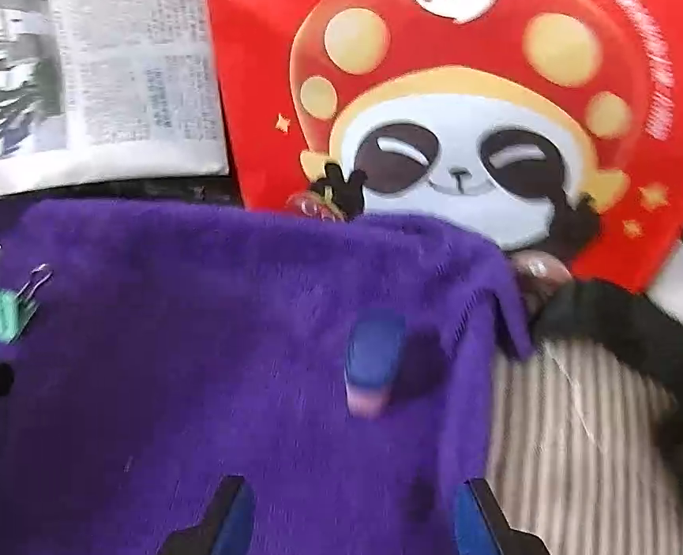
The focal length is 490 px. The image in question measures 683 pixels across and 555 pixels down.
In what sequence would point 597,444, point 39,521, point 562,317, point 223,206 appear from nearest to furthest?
point 39,521
point 597,444
point 562,317
point 223,206

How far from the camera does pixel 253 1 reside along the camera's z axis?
180mm

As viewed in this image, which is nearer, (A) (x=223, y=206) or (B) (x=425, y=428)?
(B) (x=425, y=428)

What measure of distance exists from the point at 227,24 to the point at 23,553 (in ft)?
0.812

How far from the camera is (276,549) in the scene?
162 millimetres

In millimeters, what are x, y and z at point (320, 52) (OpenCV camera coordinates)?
(-9, -95, 189)

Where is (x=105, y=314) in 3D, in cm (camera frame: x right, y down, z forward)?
(-12.7, 1.6, 23.9)

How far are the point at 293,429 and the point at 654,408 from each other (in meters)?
0.180

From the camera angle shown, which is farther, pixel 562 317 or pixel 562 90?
pixel 562 317

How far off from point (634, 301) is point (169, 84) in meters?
0.255

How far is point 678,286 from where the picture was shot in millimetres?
207

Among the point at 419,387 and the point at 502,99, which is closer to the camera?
the point at 502,99

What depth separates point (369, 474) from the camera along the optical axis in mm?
182

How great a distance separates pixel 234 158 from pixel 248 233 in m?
0.042

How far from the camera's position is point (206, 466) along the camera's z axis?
0.184 metres

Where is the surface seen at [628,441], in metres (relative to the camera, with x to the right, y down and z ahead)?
(0.137, 0.073, 0.192)

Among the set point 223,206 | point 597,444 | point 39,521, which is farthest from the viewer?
point 223,206

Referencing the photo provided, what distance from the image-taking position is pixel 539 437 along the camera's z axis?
19.6cm

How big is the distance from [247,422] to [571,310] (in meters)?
0.160

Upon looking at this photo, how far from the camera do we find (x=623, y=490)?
0.176 m

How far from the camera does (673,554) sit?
6.00 inches

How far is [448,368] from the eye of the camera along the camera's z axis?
0.686ft

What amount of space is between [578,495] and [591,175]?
0.139 metres
